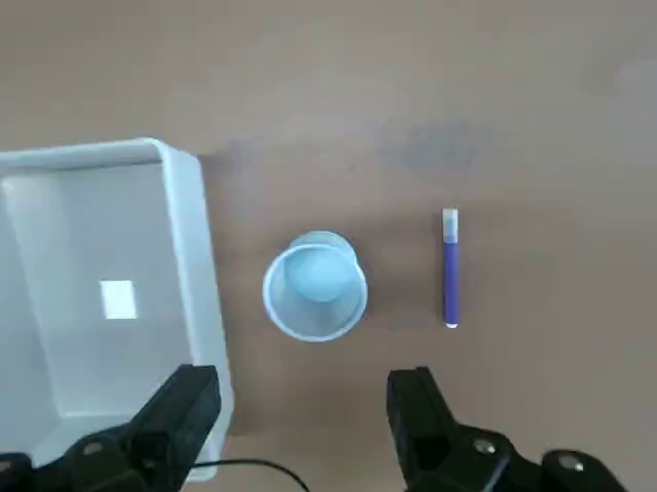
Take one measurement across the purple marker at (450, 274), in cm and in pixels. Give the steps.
Real size ~ 13.3 cm
Edges: (450, 208), (451, 327)
Size in pixels = sqrt((451 - 450)**2 + (327 - 208)**2) = 119 px
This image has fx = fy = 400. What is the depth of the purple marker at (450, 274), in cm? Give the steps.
Distance from the camera = focal length * real size / size in pixels = 400 * 13.3 / 119 = 44.7 cm
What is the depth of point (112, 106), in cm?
41.1
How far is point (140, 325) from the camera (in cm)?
45.7
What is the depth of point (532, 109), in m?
0.403
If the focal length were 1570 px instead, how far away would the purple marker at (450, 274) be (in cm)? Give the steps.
Distance from the camera = focal length * real size / size in pixels = 1570 * 13.3 / 119 = 175.5 cm
